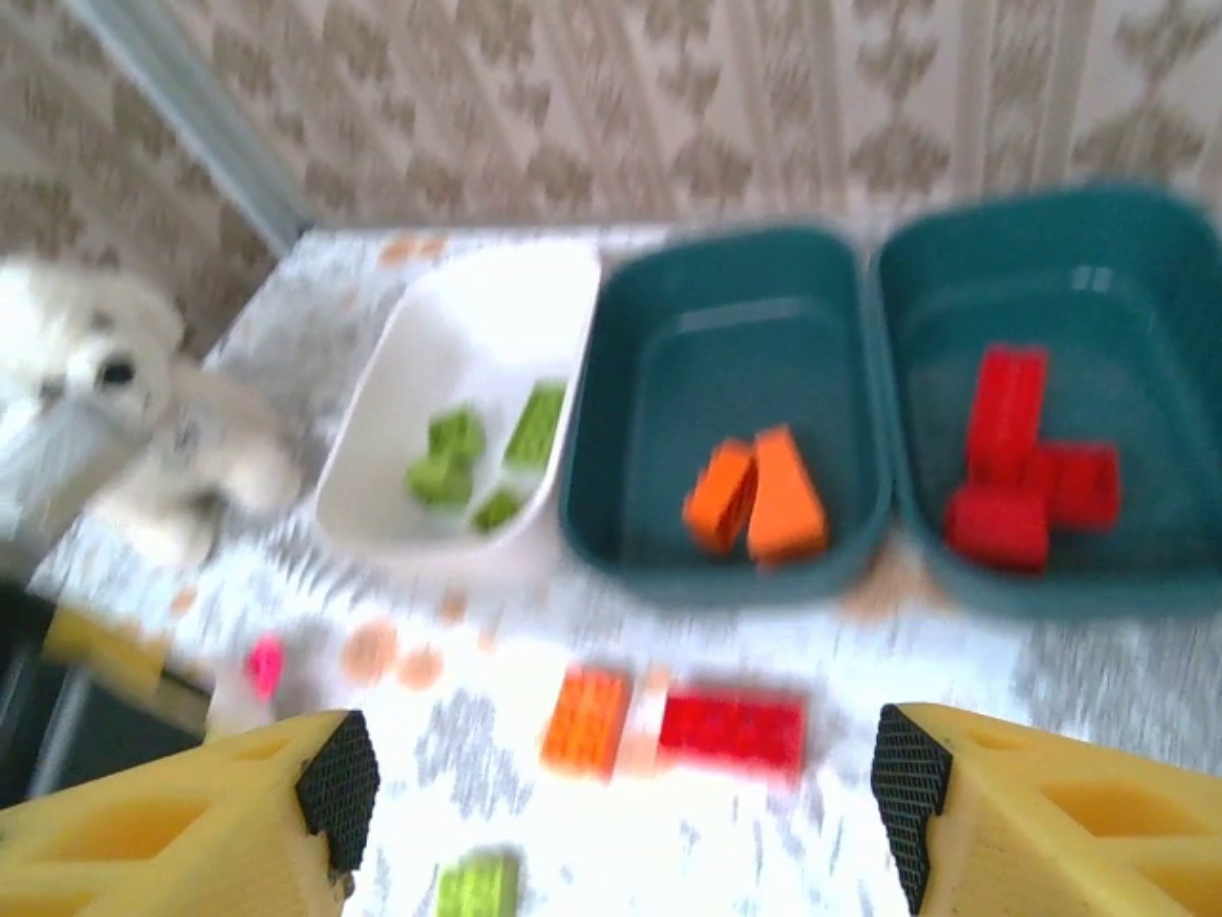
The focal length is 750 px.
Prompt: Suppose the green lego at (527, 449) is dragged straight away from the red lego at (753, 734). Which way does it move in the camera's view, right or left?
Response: Left.

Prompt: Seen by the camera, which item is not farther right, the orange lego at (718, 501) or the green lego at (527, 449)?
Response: The green lego.

